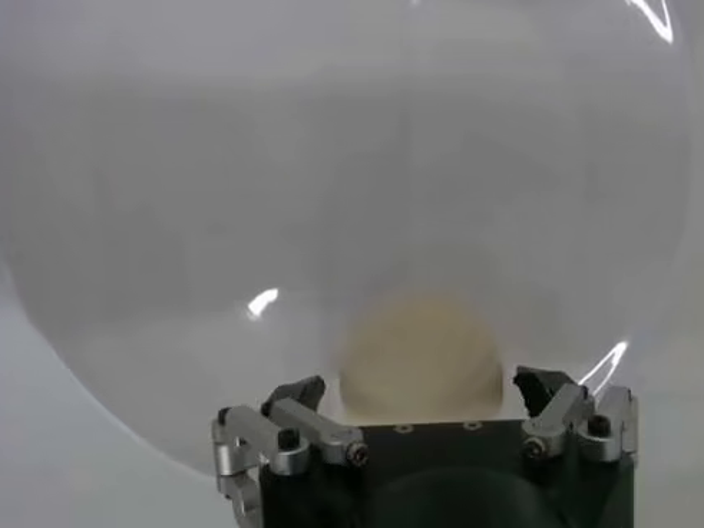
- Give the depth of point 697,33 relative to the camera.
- 23.9cm
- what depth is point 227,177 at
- 21.9cm
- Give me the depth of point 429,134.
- 22.8cm
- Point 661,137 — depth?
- 23.6cm
